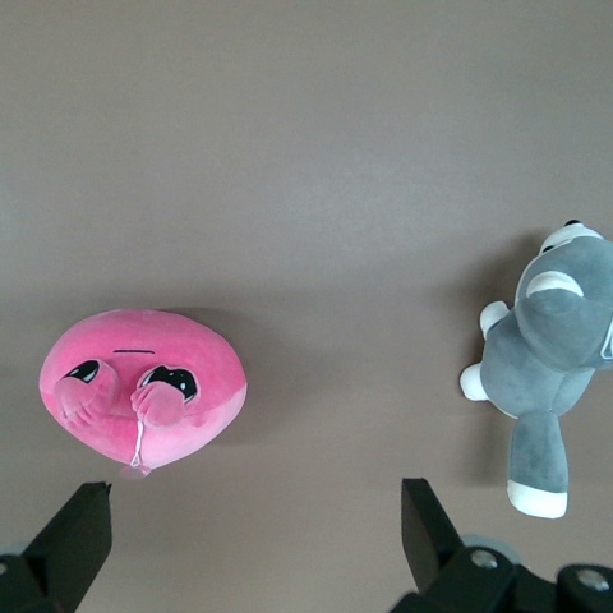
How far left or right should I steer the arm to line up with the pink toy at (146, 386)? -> 94 mm left
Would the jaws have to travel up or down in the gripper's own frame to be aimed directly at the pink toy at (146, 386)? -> down
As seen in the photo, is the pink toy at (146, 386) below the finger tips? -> no
